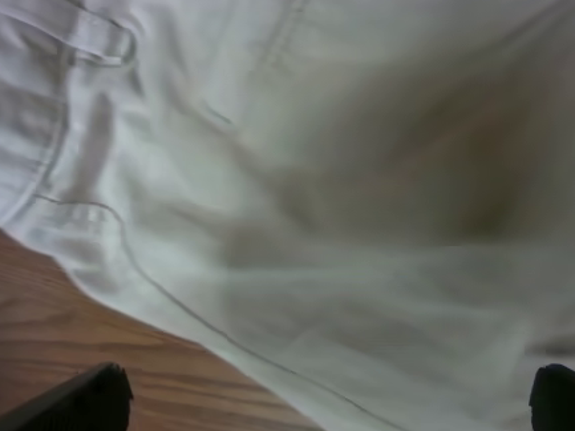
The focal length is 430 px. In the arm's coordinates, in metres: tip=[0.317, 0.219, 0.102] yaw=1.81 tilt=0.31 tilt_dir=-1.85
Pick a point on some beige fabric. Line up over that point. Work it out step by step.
Beige fabric: at (405, 189)
Where the gripper would land: (394, 242)
Error right in the image ≈ 0.003 m
Error up in the image ≈ 0.025 m
Image right, in the arm's axes = (cos(yaw), sin(yaw)) = (cos(1.81), sin(1.81)) = (-0.237, 0.972)
Image up, in the arm's axes = (-sin(yaw), cos(yaw)) = (-0.972, -0.237)
Move = error right * image right + error up * image up = 0.003 * (-0.237, 0.972) + 0.025 * (-0.972, -0.237) = (-0.025, -0.003) m
Goal = tip + move = (0.317, 0.219) + (-0.025, -0.003) = (0.292, 0.216) m
Length of the move = sqrt((-0.025)^2 + (-0.003)^2) = 0.025 m
Lined up before moving (within 0.02 m)? 0.025 >= 0.02, so no
